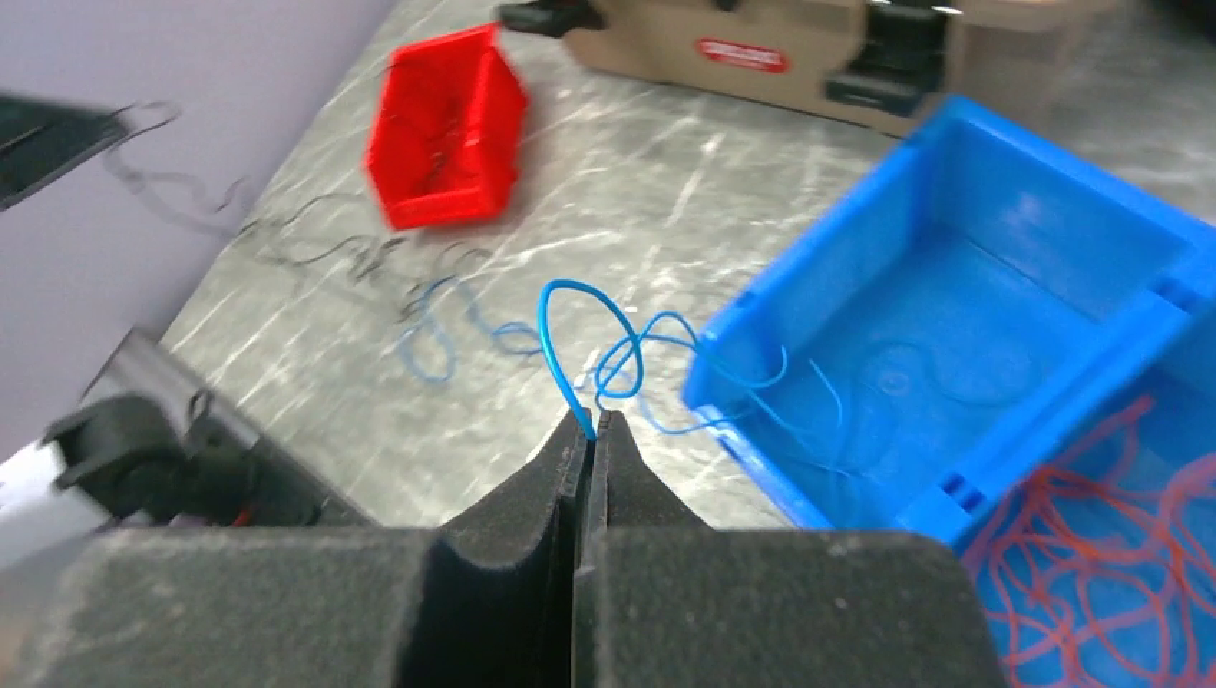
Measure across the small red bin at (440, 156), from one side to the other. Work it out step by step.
True size ≈ 14.3 cm
Edge pixels: (370, 137), (522, 117)
Size in the image = √((522 - 370)² + (137 - 117)²) = 153 px
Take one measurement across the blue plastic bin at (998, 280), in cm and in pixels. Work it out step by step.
True size ≈ 24.1 cm
Edge pixels: (769, 493), (1109, 176)
Size in the image = √((1109 - 769)² + (493 - 176)²) = 465 px
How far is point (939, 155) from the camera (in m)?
0.371
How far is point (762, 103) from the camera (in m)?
0.536
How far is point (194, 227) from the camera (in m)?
0.732
